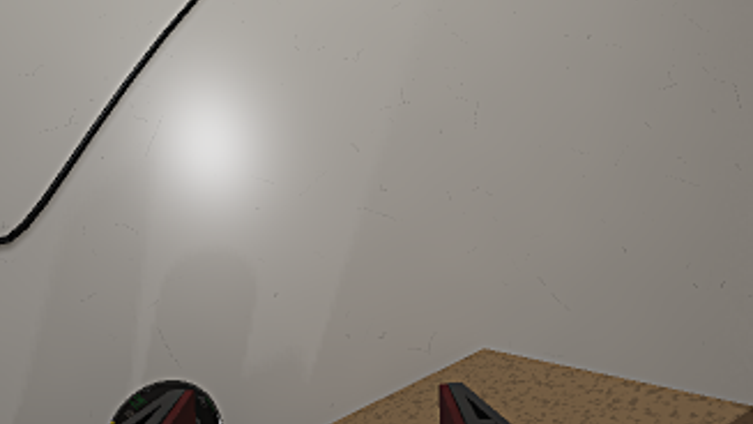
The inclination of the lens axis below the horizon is 58°.
